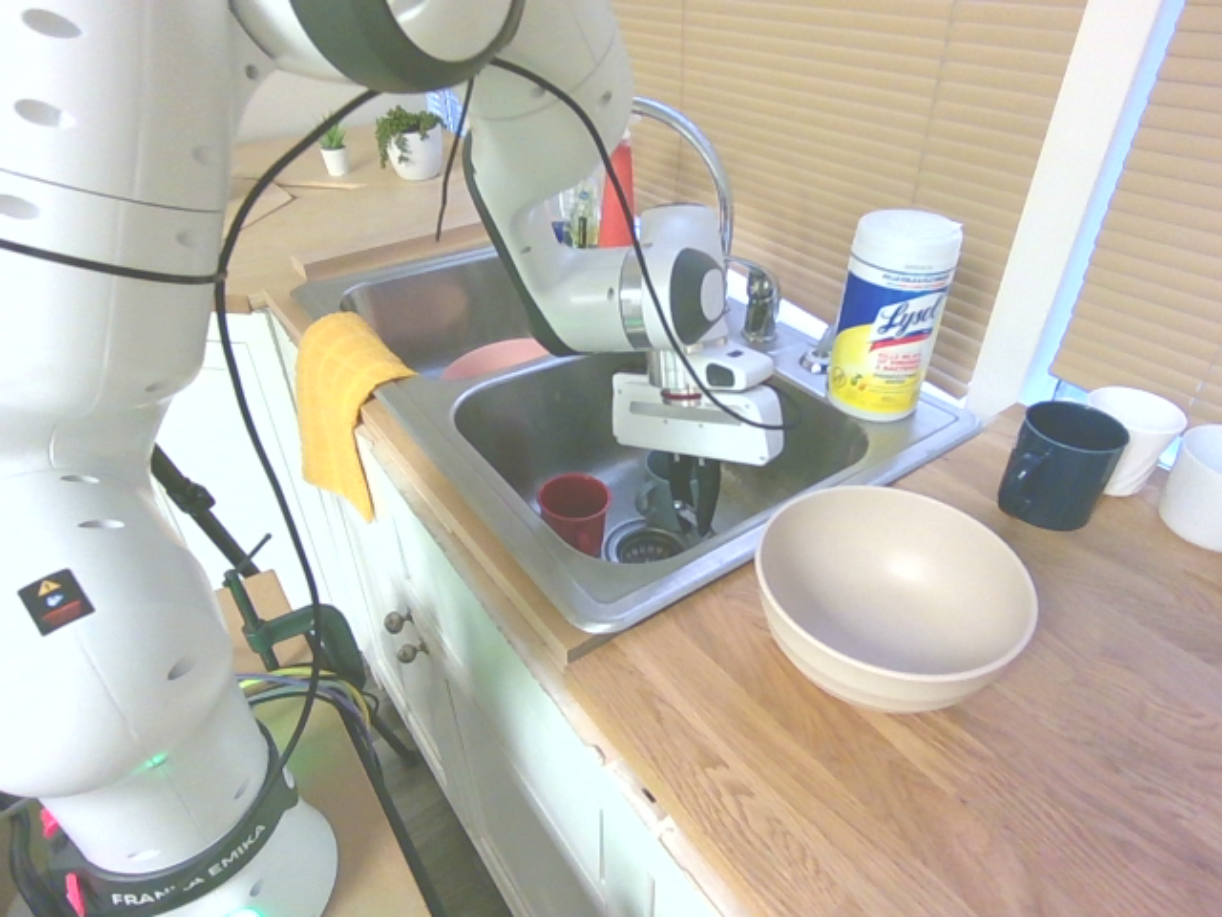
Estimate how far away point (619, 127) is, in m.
0.487
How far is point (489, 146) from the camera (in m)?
0.495
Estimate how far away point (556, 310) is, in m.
0.674
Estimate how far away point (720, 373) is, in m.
0.729
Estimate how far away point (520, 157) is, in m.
0.489
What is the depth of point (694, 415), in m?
0.785
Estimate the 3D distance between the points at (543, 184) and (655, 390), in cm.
32.6
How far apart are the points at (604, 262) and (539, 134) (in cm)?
20.6
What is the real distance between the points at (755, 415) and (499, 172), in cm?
33.9
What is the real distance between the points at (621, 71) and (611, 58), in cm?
1.4
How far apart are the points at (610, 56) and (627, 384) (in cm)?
41.0
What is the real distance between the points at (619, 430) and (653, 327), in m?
0.221
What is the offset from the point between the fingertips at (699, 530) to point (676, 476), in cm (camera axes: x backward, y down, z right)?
1.8, -6.1, -2.7
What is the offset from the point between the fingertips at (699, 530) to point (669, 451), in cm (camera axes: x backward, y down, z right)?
2.2, -8.8, -3.6
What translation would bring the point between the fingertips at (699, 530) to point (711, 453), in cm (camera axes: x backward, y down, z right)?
6.5, -8.6, 0.4
